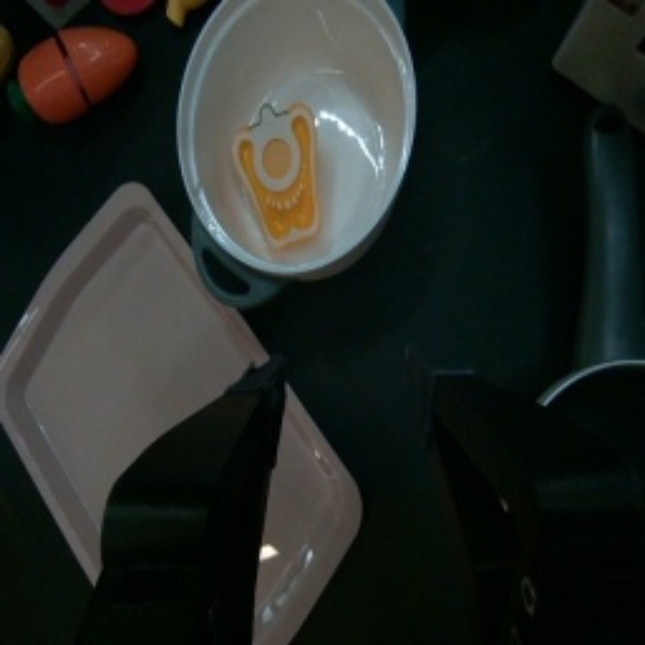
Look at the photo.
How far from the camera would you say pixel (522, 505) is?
7.7 cm
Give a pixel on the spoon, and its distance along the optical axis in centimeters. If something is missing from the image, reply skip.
skip
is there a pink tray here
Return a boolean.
true
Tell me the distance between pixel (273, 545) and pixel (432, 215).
16.1 cm
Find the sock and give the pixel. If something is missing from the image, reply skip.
skip
